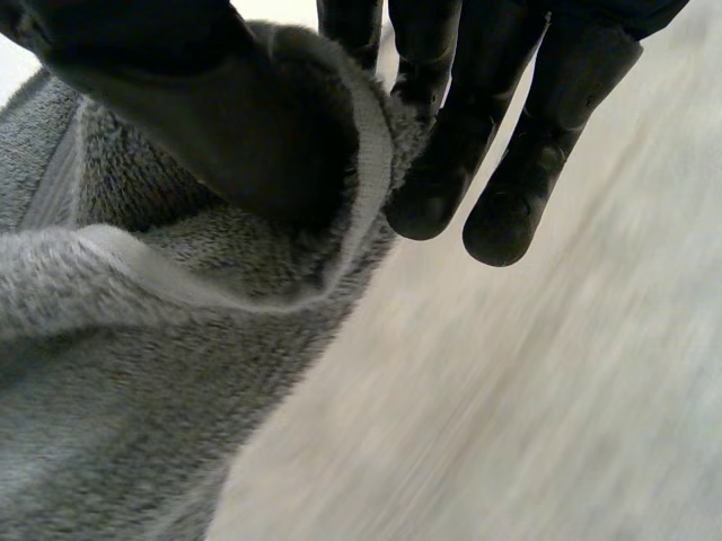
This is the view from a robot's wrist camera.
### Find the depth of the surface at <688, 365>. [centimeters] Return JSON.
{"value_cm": 48}

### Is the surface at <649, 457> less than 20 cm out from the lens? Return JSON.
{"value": false}

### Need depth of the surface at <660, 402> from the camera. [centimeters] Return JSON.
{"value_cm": 48}

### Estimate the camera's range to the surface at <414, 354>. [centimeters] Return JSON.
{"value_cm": 63}

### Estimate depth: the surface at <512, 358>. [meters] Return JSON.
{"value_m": 0.57}

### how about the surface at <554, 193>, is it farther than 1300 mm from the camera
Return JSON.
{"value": false}

